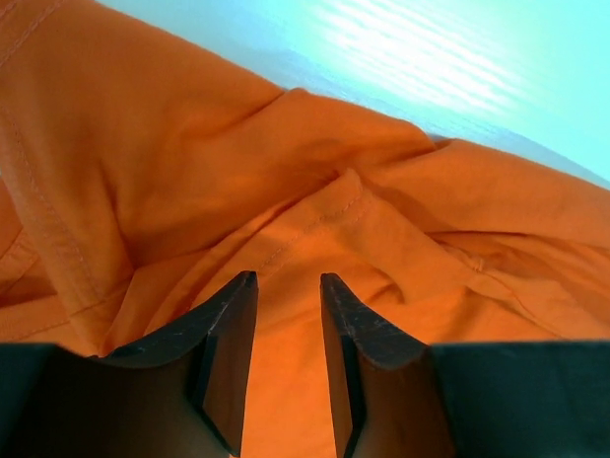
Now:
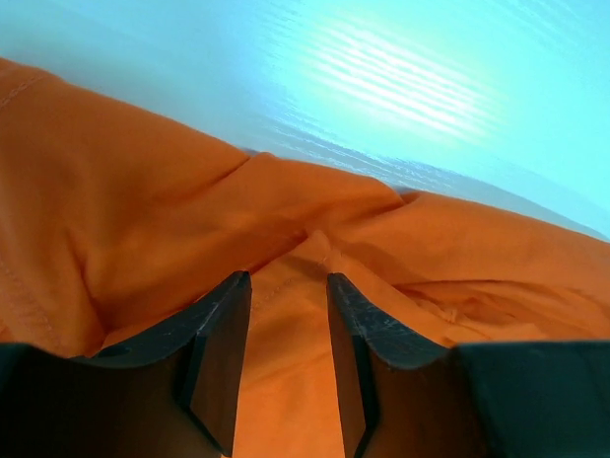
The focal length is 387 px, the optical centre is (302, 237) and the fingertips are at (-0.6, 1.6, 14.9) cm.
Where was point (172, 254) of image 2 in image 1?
[203, 189]
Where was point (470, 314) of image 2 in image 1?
[496, 266]
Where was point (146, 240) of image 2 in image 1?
[176, 174]
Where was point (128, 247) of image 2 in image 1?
[159, 180]
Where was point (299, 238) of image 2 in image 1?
[330, 177]
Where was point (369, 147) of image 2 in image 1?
[404, 87]
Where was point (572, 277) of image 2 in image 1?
[600, 234]
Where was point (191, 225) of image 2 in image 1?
[223, 159]
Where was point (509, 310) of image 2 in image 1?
[533, 266]
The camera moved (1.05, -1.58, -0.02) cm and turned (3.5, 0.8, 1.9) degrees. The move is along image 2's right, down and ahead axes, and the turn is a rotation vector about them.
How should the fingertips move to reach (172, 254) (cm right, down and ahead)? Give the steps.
Same point in image 1: (203, 189)
Lens distortion: small
With the camera's turn undone = (203, 189) rotated by (-3.5, -0.8, -1.9) degrees = (197, 216)
Disparity in y = 216 - 254 = -38 px
Pixels from centre = 216 - 237 = -21 px
Depth = (focal length * move down - pixels from centre * move ahead) / disparity = (387 * (-1.58) - (-21) * (-0.02)) / (-38) = (-611.46 - 0.42) / (-38) = -611.88 / (-38) = 16.1 cm
Right of the camera = (x - centre x) * depth / focal length = (172 - 302) * 16.1 / 387 = -5.4 cm
Down from the camera = (y - centre y) * depth / focal length = (254 - 237) * 16.1 / 387 = 0.7 cm
Offset = (right, down, depth) - fingertips = (-5.4, 0.7, 16.1) - (-0.6, 1.6, 14.9) = (-4.8, -0.9, 1.2) cm
Between the fingers? maybe
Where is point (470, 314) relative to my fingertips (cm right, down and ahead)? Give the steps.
Same point in image 1: (496, 266)
Lens distortion: small
With the camera's turn undone = (496, 266) rotated by (-3.5, -0.8, -1.9) degrees = (492, 283)
Disparity in y = 283 - 314 = -31 px
Pixels from centre = 283 - 237 = 46 px
Depth = (focal length * move down - pixels from centre * move ahead) / disparity = (387 * (-1.58) - 46 * (-0.02)) / (-31) = (-611.46 - (-0.92)) / (-31) = -610.54 / (-31) = 19.7 cm
Right of the camera = (x - centre x) * depth / focal length = (470 - 302) * 19.7 / 387 = 8.6 cm
Down from the camera = (y - centre y) * depth / focal length = (314 - 237) * 19.7 / 387 = 3.9 cm
Offset = (right, down, depth) - fingertips = (8.6, 3.9, 19.7) - (-0.6, 1.6, 14.9) = (9.2, 2.3, 4.8) cm
Between the fingers? no
